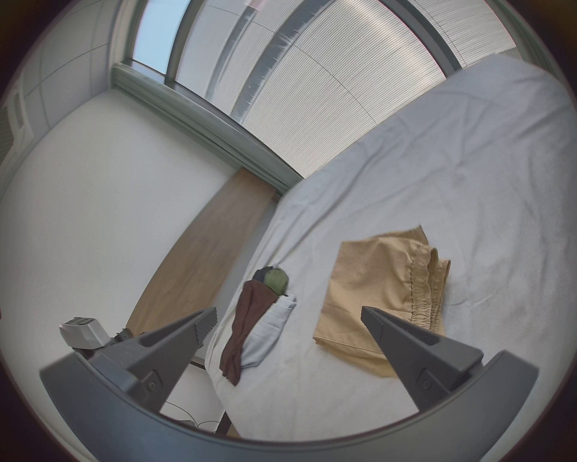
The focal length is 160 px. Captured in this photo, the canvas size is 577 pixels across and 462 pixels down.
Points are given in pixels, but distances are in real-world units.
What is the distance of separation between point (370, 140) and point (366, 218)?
0.55 meters

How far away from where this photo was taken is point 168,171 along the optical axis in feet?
3.25

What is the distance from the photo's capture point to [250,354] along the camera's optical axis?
41.9 cm

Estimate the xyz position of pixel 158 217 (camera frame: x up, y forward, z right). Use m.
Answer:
(0.096, 0.863, -0.876)

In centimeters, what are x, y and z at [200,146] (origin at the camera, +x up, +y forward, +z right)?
(79.3, 122.6, -81.6)

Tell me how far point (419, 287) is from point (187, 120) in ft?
5.53

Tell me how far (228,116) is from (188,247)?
3.676 feet

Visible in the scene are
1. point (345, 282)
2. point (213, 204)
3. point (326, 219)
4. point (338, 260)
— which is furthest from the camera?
point (213, 204)

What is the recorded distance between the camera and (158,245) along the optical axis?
812mm

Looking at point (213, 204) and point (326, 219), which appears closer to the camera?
point (326, 219)

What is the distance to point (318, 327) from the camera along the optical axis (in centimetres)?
29.7

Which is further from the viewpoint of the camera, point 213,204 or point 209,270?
point 213,204

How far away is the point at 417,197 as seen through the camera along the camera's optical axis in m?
0.30

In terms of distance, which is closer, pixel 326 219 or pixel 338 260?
pixel 338 260

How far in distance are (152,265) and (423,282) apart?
1.18 meters

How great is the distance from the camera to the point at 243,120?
1100 mm

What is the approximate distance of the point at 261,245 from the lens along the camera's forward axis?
40.67 inches

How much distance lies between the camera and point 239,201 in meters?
1.20

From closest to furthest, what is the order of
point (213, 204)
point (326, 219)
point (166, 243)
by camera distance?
point (326, 219) → point (166, 243) → point (213, 204)

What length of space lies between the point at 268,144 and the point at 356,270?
1.26m

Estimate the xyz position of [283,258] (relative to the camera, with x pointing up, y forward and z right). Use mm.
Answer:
(-120, 688, -20)

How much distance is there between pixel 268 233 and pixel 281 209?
23.3 cm

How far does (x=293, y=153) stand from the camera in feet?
3.96
